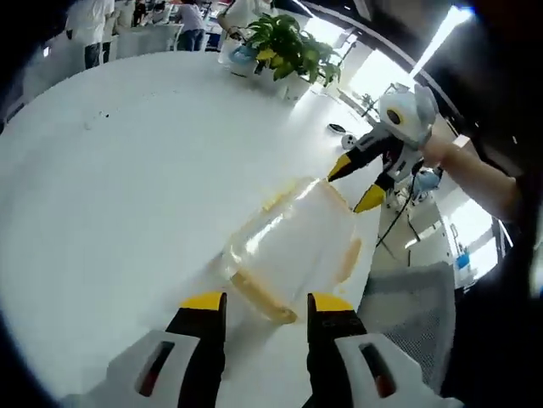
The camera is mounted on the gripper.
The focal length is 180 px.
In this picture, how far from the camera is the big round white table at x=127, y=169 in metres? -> 0.195 m.
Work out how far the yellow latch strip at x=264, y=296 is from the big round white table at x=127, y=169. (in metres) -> 0.245 m.
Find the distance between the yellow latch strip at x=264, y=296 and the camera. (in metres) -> 0.128 m.
